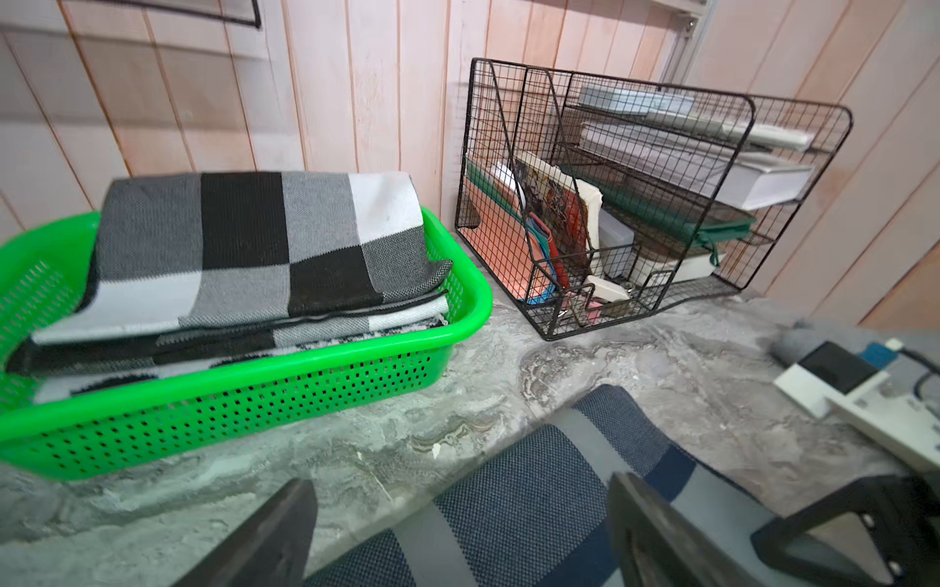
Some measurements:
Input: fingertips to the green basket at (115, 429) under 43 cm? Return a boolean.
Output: true
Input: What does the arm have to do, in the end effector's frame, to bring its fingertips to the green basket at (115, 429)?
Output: left: 21.0 cm, down: 6.7 cm and forward: 8.2 cm
